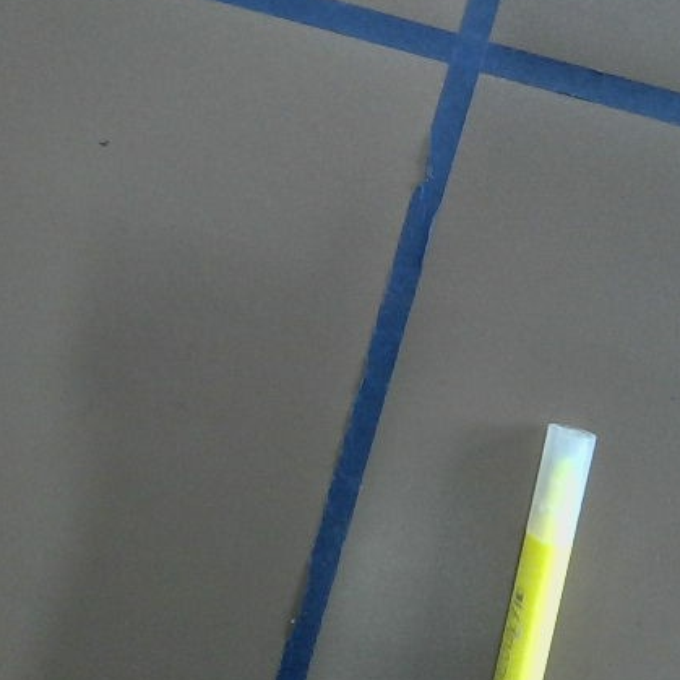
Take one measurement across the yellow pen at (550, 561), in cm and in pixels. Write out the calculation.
Actual size ~ 1.5 cm
Endpoints: (521, 555), (567, 566)
Size in the image = sqrt((567 - 521)**2 + (566 - 555)**2) = 47 px
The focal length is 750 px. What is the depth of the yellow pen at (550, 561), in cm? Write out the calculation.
Distance = focal length * actual size / size in the image = 750 * 1.5 / 47 = 23.9 cm
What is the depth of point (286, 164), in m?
0.25
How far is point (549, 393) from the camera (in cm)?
24.9
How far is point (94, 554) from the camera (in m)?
0.26
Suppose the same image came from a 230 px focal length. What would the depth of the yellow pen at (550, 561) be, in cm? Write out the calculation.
Distance = focal length * actual size / size in the image = 230 * 1.5 / 47 = 7.3 cm
